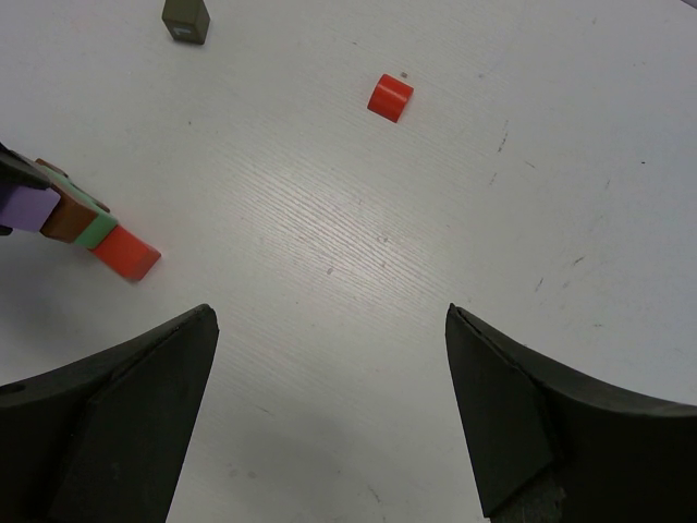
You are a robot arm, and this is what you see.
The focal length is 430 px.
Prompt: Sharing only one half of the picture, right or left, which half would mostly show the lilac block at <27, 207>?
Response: Left

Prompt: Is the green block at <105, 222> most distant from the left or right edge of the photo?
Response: Right

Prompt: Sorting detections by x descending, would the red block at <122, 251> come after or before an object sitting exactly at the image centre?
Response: After

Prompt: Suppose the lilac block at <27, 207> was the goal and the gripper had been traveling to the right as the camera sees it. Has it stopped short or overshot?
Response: Overshot

